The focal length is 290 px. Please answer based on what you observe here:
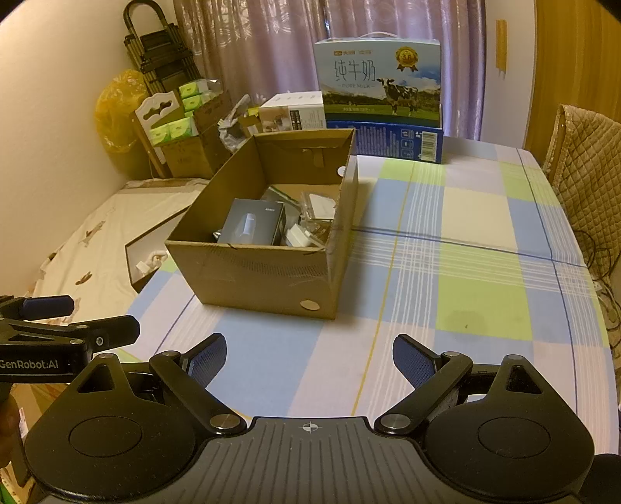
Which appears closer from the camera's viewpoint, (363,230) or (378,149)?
(363,230)

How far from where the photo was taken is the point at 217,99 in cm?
124.5

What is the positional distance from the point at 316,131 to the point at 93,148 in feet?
5.00

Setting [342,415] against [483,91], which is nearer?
[342,415]

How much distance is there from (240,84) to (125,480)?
207.2 cm

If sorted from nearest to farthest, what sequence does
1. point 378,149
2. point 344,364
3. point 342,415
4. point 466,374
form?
point 466,374
point 342,415
point 344,364
point 378,149

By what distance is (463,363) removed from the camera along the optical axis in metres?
0.08

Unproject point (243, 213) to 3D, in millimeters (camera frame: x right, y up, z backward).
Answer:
(-93, 79, -405)

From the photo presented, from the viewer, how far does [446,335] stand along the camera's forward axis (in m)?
0.33

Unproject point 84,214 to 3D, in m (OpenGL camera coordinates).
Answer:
(-1.324, 0.320, -1.318)

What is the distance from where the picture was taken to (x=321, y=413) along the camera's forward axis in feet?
0.97

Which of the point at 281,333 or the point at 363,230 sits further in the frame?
the point at 363,230

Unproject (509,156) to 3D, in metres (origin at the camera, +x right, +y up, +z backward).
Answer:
(0.543, 0.306, -0.609)

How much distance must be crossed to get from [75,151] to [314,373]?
172.6 cm

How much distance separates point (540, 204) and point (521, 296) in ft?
0.92

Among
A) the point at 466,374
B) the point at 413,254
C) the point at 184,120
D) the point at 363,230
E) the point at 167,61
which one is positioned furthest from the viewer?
the point at 167,61

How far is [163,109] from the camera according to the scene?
1.32m

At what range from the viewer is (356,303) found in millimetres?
393

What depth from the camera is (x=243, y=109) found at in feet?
4.04

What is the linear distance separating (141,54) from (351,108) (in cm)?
163.1

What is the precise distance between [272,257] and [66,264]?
1.41m

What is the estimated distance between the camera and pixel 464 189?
1.745ft

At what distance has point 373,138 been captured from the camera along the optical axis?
62.7 centimetres
